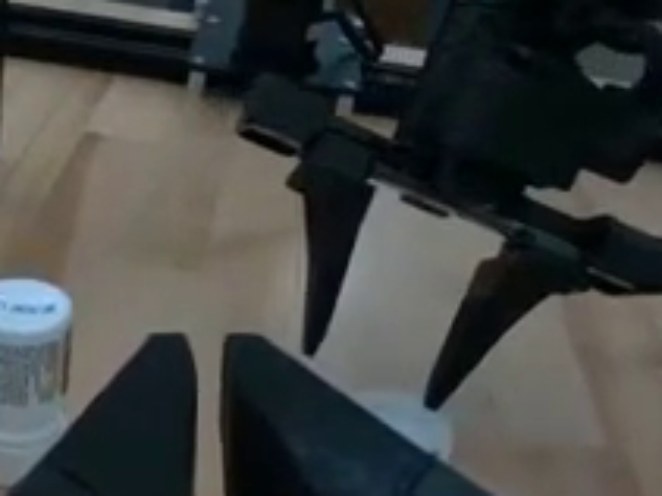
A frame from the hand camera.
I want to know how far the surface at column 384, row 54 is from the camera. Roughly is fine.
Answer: The camera sees the surface at column 384, row 54 at a depth of 31 in.
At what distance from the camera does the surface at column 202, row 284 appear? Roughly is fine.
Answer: In camera coordinates, the surface at column 202, row 284 has a depth of 20 in.
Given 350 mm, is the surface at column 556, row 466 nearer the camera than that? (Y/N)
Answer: N
